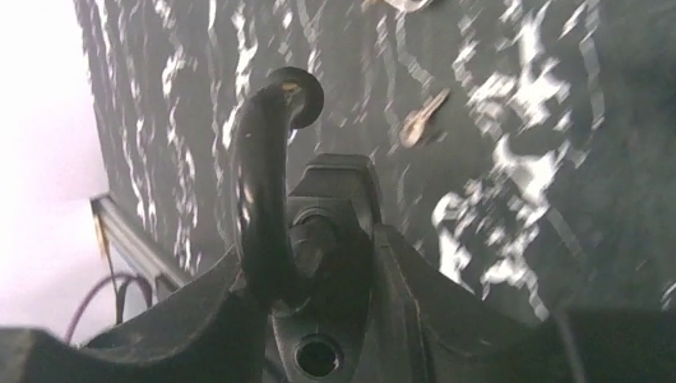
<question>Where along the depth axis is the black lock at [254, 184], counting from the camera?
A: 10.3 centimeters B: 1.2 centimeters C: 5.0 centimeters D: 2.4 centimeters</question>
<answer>A: 10.3 centimeters</answer>
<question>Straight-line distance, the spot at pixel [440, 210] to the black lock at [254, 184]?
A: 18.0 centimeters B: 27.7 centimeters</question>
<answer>A: 18.0 centimeters</answer>
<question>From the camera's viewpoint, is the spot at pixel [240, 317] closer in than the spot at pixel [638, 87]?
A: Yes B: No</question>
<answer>A: Yes</answer>
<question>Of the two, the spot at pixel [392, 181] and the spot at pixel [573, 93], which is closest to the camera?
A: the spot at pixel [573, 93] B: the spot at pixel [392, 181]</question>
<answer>A: the spot at pixel [573, 93]</answer>
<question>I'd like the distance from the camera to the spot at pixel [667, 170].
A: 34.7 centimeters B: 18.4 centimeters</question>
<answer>B: 18.4 centimeters</answer>
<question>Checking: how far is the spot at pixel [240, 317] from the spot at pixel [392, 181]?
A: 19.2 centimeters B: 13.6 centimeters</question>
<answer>A: 19.2 centimeters</answer>
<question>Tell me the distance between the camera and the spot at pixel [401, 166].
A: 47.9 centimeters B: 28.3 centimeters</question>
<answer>B: 28.3 centimeters</answer>
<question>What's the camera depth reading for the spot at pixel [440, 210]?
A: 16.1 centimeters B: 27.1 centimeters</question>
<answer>B: 27.1 centimeters</answer>
